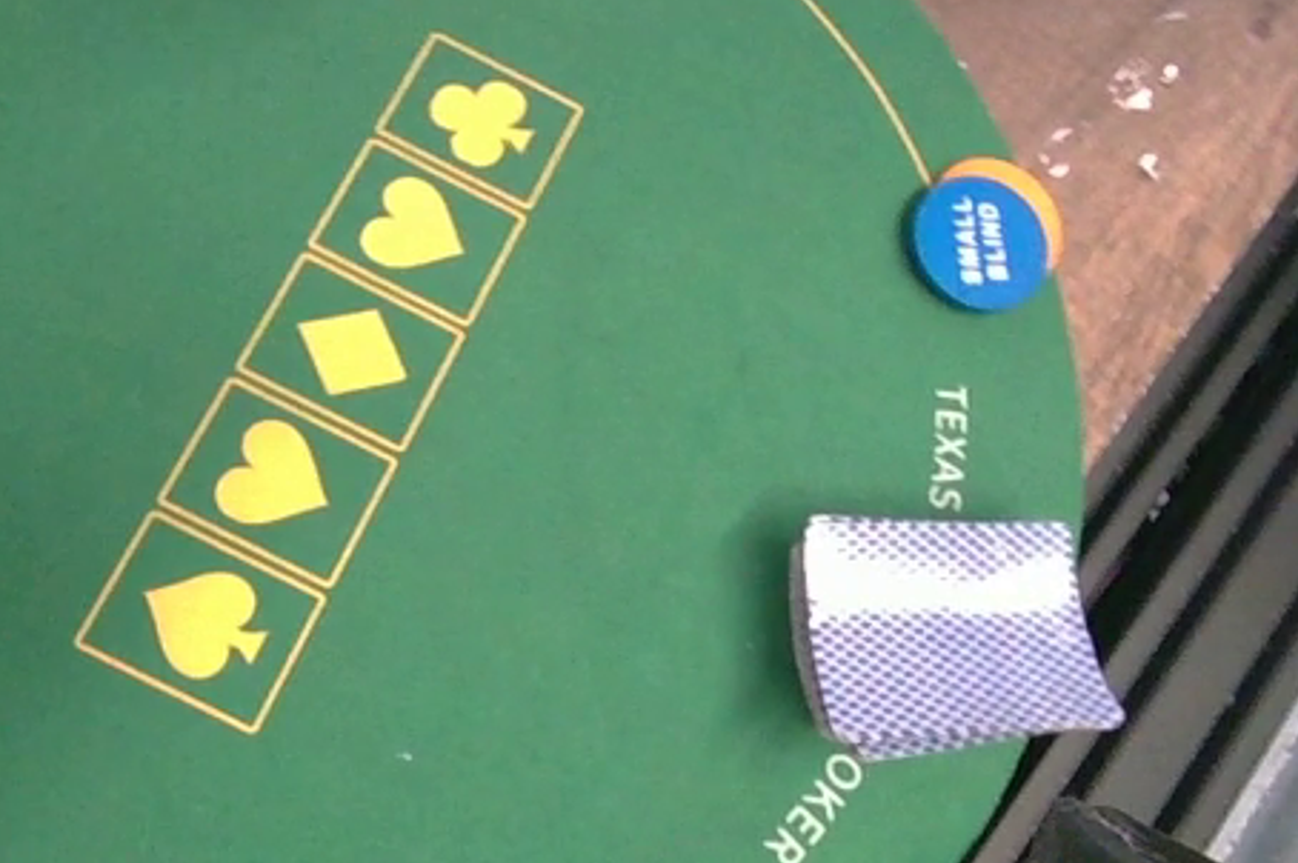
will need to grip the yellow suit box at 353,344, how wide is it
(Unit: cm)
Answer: It's about 5.8 centimeters across.
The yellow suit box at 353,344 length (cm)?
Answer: Maybe 22.7 centimeters.
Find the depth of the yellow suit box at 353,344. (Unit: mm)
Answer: Approximately 341 millimeters.
